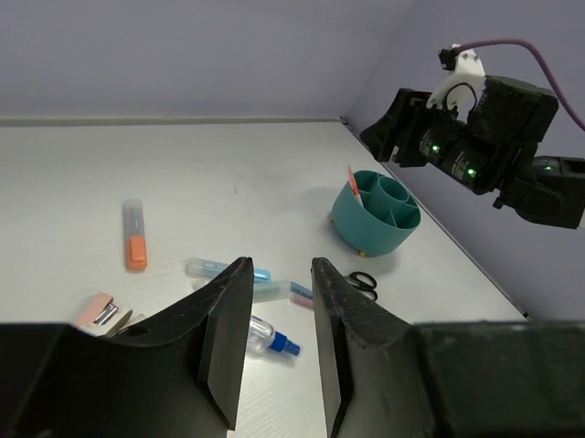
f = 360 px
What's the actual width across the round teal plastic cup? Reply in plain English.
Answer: About 142 mm, judging by the image.
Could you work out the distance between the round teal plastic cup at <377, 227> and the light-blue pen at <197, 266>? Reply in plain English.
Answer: Somewhere around 295 mm.
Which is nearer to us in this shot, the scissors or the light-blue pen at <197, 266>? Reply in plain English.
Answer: Looks like the light-blue pen.
